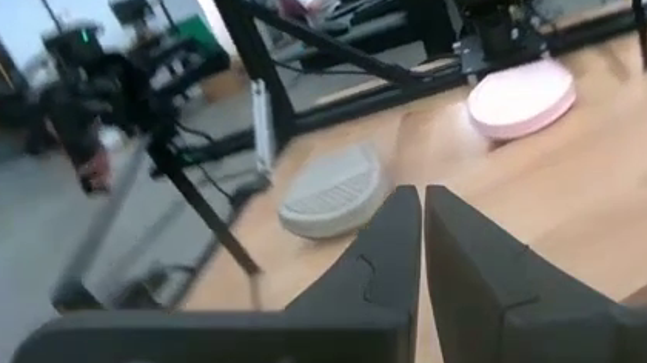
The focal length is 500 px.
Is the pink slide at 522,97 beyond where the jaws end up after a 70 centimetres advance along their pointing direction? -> nope
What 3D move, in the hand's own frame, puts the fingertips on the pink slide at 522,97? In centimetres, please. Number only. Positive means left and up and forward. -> -12.1, -9.1, 34.5
